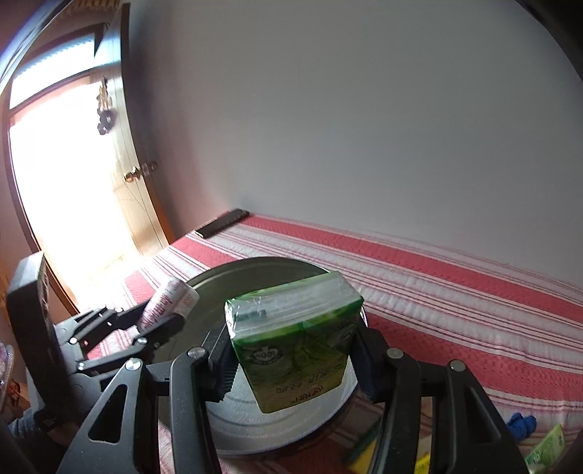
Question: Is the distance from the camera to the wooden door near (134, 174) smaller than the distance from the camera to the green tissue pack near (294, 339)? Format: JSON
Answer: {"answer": false}

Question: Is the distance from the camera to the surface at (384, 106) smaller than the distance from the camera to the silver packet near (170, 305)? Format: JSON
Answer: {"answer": false}

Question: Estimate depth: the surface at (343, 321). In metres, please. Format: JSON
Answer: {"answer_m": 0.086}

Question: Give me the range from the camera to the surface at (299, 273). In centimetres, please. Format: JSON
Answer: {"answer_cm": 32.8}

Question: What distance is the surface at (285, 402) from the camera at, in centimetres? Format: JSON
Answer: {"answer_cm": 10.6}

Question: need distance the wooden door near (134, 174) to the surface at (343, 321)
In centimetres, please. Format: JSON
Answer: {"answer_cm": 104.4}

